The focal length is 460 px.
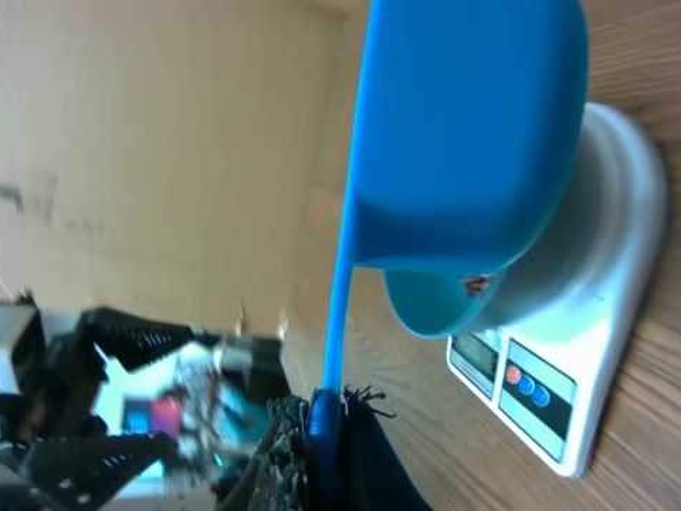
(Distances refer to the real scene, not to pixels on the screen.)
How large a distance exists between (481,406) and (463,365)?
36 millimetres

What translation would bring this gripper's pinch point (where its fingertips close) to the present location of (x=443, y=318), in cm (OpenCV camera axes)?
(7.0, 0.8, 21.5)

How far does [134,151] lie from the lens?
965 mm

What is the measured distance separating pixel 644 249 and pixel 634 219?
1.7cm

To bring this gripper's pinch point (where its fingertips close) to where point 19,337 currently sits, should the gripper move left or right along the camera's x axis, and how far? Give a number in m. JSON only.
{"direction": "left", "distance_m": 0.195}

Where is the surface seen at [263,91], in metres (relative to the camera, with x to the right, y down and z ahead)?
(-0.170, -0.361, 1.009)

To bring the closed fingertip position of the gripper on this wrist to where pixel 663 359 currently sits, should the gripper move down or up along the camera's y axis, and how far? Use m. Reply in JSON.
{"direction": "down", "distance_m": 0.020}

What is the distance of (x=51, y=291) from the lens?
3.244 feet

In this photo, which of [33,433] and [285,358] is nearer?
[33,433]

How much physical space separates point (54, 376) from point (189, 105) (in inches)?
30.45

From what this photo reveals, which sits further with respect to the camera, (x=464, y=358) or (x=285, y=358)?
(x=285, y=358)

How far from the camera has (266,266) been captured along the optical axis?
111.5cm

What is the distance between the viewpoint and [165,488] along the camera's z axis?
536 mm

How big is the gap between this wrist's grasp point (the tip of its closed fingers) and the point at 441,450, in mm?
371

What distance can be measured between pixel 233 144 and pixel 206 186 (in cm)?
11.2

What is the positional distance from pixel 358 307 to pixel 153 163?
589 mm

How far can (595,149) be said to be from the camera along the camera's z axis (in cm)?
24.3

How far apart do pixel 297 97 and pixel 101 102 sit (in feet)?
1.332

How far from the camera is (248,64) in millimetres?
986

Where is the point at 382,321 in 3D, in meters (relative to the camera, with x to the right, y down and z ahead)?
(0.054, 0.084, 0.590)

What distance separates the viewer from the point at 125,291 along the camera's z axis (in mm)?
1033

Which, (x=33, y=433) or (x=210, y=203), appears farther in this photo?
(x=210, y=203)

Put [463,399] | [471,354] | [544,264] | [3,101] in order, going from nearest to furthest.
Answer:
[544,264] < [471,354] < [463,399] < [3,101]

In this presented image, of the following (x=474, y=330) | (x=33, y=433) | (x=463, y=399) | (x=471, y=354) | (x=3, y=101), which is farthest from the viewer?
(x=3, y=101)

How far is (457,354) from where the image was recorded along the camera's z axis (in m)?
0.394

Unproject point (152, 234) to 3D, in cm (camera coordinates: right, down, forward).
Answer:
(-41.7, -4.6, 101.9)

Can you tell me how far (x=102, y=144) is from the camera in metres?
0.946
